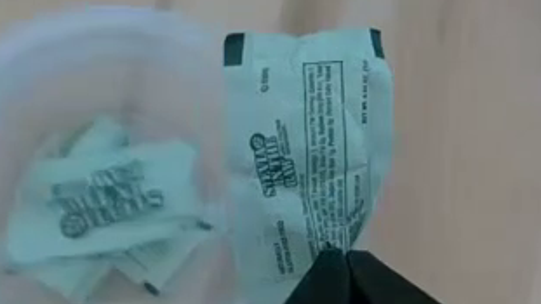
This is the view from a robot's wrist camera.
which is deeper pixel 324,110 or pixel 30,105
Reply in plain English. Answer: Of pixel 324,110 and pixel 30,105, the more distant from the viewpoint is pixel 30,105.
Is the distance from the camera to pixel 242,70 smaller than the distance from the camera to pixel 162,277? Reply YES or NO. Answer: YES
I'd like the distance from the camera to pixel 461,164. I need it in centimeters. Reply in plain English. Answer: The distance between the lens and pixel 461,164 is 23.6 centimetres.
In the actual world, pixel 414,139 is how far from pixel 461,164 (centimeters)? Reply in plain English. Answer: The distance of pixel 414,139 from pixel 461,164 is about 2.4 centimetres.
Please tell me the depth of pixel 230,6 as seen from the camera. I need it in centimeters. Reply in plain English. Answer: In this image, the depth of pixel 230,6 is roughly 21.4 centimetres.
